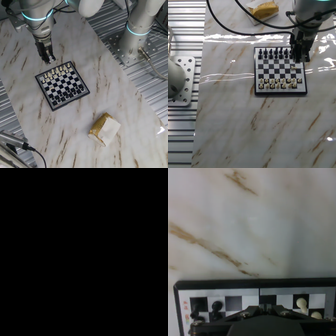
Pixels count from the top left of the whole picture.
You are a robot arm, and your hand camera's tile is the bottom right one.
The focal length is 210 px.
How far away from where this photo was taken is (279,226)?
0.262 metres

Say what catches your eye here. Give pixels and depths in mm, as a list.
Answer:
- black pawn [216,307]: 274 mm
- white pawn [302,303]: 271 mm

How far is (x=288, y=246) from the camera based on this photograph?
269 mm

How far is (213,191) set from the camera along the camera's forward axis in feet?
0.823

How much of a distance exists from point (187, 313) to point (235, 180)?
0.586 feet

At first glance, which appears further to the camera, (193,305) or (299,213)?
(193,305)

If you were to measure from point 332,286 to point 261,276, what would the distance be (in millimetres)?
94

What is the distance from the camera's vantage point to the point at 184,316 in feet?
0.934

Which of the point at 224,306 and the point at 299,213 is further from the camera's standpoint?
the point at 224,306

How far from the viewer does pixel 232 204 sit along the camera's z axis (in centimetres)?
25.5

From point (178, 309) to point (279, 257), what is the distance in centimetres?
14.5

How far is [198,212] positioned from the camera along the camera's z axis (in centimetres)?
25.8

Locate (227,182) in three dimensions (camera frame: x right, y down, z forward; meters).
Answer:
(-0.028, -0.080, 0.248)

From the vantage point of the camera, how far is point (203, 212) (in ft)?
0.848

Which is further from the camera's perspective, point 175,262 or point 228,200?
point 175,262

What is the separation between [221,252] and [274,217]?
8.0 cm

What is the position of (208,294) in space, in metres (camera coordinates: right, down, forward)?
(-0.055, 0.054, 0.275)

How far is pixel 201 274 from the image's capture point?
28.2 centimetres
